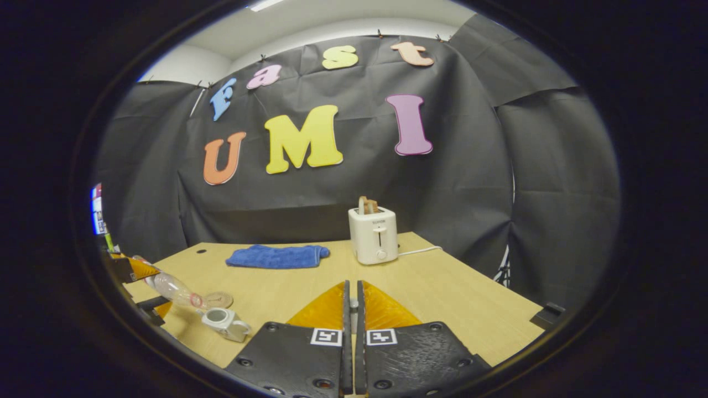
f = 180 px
For this image, determine the depth of the spot at x=480, y=135. Report lengths in centimetres. A rough figure will do. Don't use digits.
fifty-four centimetres
For this image, determine the depth of the spot at x=291, y=135. Report lengths in centimetres. A rough figure will do. Don't use digits.
seventy-two centimetres
For this image, determine the depth of the spot at x=239, y=198. Report lengths in centimetres. A rough figure will do. Don't use digits.
seventy-eight centimetres
For this image, determine the depth of the spot at x=373, y=168. Report lengths in centimetres. A rough figure will do. Don't use digits.
seventy centimetres
For this image, determine the depth of the spot at x=228, y=271. Report lengths in centimetres. A rough figure will do. Don't use digits.
fifty centimetres
